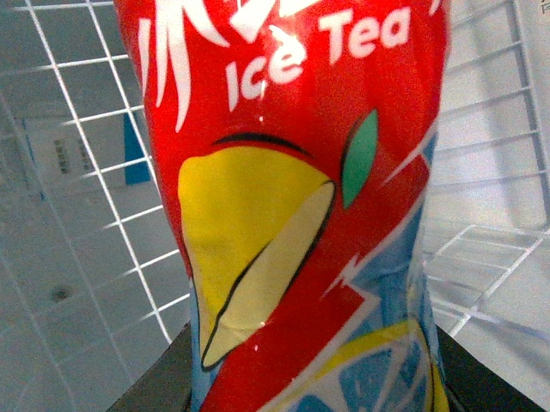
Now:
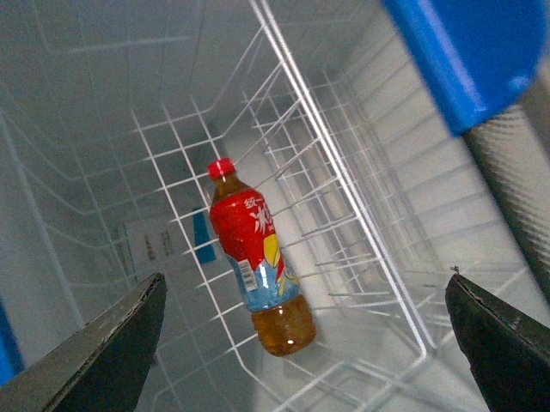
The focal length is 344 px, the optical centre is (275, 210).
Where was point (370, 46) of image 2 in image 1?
out of view
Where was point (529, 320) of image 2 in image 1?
on the gripper
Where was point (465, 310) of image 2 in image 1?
on the gripper
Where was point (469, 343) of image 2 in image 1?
on the gripper
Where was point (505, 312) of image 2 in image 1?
on the gripper
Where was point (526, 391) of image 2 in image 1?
on the gripper
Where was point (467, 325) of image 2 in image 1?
on the gripper
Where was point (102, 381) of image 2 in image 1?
on the gripper
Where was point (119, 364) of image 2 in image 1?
on the gripper
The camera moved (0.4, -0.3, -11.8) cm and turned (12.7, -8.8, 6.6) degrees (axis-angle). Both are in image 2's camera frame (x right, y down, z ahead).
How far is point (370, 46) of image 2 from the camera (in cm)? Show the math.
In image 1: out of view, so can't triangulate
Estimated depth ≈ 53.2 cm
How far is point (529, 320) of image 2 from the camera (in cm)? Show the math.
In image 1: it moves with the camera, so can't triangulate
Estimated depth ≈ 7.6 cm
